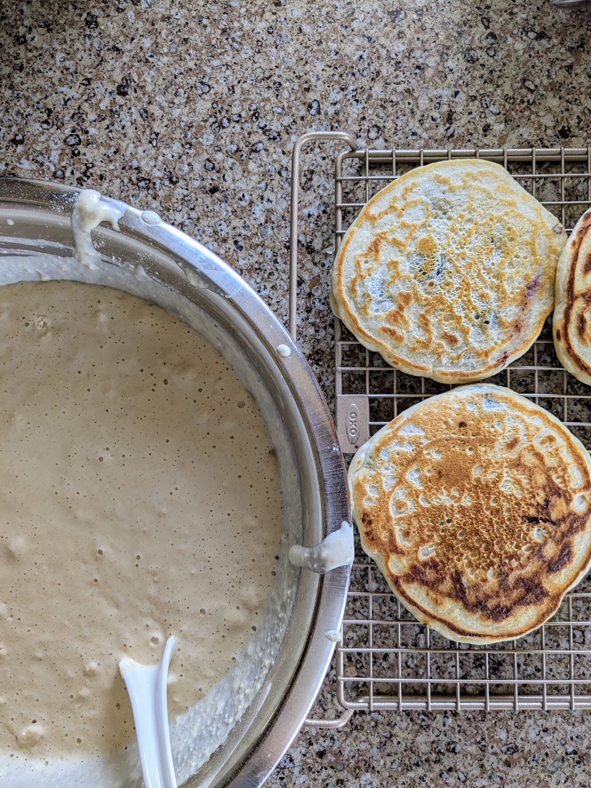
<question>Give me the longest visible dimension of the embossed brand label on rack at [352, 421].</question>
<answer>About 31 mm.</answer>
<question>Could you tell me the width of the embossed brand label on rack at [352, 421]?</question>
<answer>About 17 mm.</answer>
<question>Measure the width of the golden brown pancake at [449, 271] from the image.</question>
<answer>About 119 mm.</answer>
